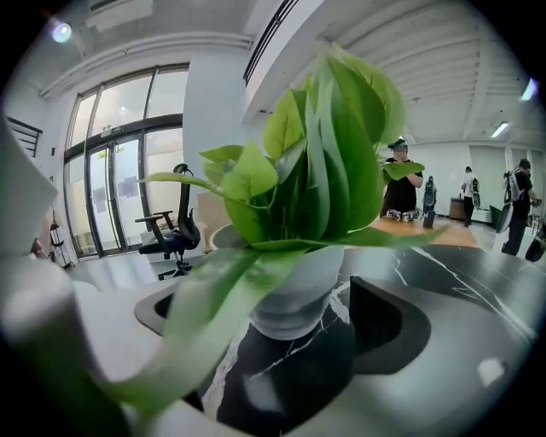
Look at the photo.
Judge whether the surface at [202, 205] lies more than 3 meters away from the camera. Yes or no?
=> no
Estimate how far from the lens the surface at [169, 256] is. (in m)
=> Approximately 1.12 meters.
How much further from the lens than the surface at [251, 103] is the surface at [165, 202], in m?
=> The gap is 0.40 meters.
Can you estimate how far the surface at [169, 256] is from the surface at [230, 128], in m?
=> My estimate is 2.42 meters.
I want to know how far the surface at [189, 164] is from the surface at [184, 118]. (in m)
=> roughly 0.94 meters
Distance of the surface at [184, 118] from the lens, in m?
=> Maybe 1.78 meters.
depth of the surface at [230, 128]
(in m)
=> About 2.18 meters from the camera.
